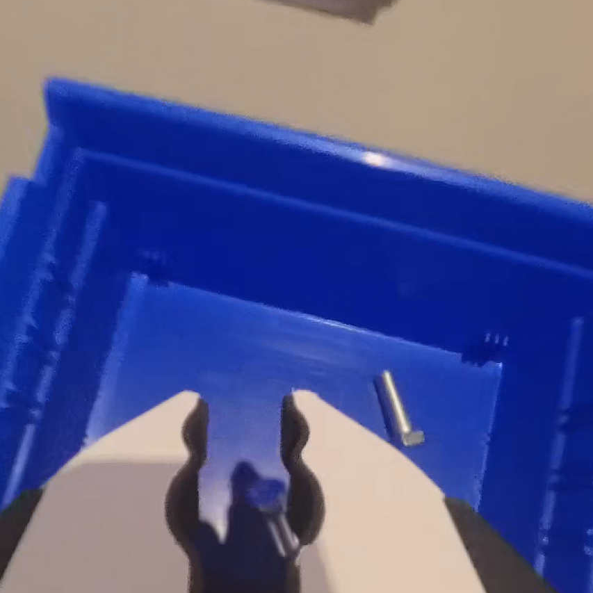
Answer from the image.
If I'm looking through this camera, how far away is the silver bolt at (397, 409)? 25.6cm.
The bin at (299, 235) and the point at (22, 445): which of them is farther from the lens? The bin at (299, 235).
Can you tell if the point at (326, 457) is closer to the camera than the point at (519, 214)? Yes.
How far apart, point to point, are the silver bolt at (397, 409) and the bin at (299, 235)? 9.1cm.
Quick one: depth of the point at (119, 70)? 32.4cm.
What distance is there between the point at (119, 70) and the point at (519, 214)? 22.5cm.
